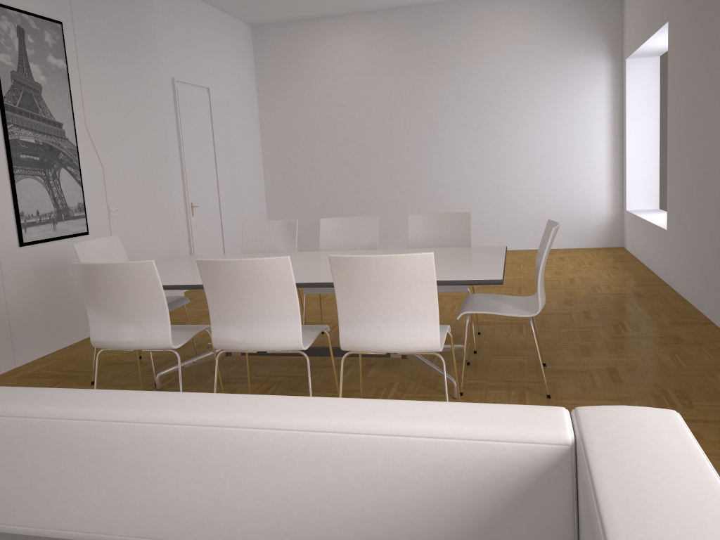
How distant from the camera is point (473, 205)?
8.94 metres

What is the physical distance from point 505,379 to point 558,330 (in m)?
1.15

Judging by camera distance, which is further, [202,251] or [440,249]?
[202,251]

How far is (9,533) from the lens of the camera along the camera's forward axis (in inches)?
51.2

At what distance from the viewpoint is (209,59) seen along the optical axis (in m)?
8.02

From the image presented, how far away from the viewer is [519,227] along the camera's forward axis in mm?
8832

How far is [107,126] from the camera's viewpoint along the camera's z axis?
18.8 ft

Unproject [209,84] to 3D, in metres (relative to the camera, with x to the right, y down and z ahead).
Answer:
(-1.93, -2.21, 8.02)

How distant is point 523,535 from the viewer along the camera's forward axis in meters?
1.02

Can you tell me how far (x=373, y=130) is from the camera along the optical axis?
9.12 meters

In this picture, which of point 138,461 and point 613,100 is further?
point 613,100

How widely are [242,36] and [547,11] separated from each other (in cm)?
426

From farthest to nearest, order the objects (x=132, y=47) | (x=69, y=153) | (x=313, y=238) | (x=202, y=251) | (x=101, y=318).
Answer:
1. (x=313, y=238)
2. (x=202, y=251)
3. (x=132, y=47)
4. (x=69, y=153)
5. (x=101, y=318)

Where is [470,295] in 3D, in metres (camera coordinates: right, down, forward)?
(0.69, 0.24, 3.87)

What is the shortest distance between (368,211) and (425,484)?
8.33 metres

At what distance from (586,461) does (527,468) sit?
11 cm

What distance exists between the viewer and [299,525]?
112cm

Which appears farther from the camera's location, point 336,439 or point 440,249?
point 440,249

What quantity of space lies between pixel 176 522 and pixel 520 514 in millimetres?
638

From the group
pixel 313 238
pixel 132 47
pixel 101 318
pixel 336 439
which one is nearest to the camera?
pixel 336 439

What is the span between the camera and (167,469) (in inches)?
46.9

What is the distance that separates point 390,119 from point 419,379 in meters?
5.89

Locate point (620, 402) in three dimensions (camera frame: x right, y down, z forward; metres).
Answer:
(1.37, 0.76, 3.27)
